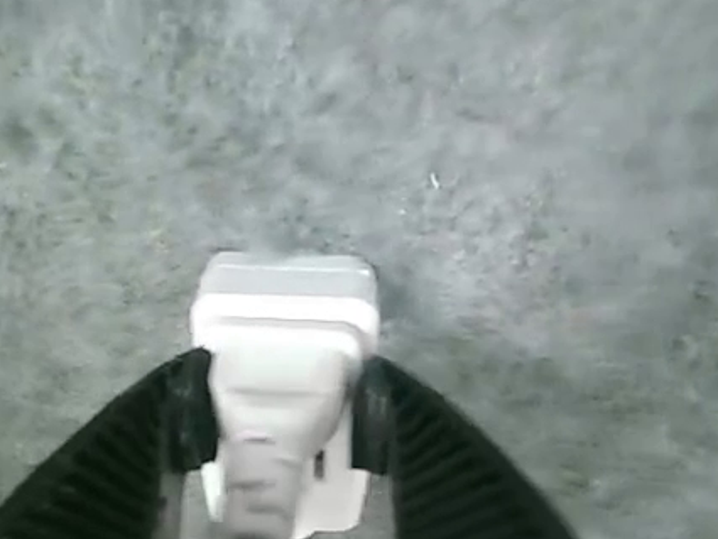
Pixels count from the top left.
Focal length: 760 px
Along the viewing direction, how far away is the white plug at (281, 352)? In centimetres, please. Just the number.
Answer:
12
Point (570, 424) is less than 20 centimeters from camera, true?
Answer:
Yes.
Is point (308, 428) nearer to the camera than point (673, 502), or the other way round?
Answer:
point (308, 428)
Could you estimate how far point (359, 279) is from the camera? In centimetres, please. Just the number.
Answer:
13
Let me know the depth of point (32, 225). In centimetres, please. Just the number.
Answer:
13
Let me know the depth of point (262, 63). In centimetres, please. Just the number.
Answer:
11
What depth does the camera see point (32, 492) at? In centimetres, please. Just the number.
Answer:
9
